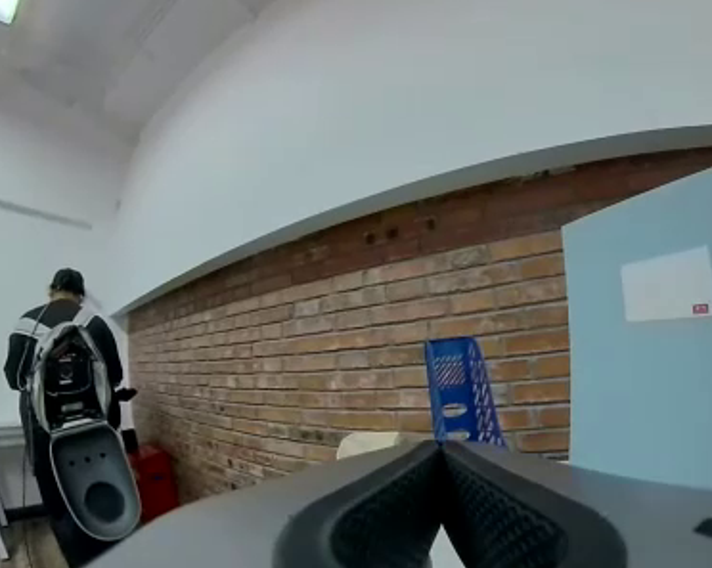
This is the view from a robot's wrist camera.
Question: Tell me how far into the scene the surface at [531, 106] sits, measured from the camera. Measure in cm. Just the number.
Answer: 50.4

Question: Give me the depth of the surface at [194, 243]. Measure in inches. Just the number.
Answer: 48.4

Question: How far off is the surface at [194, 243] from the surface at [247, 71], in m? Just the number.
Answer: 0.871

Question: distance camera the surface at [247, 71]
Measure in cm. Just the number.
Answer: 130.0

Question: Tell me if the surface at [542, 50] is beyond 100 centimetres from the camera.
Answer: No

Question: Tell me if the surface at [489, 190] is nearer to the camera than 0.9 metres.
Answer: Yes

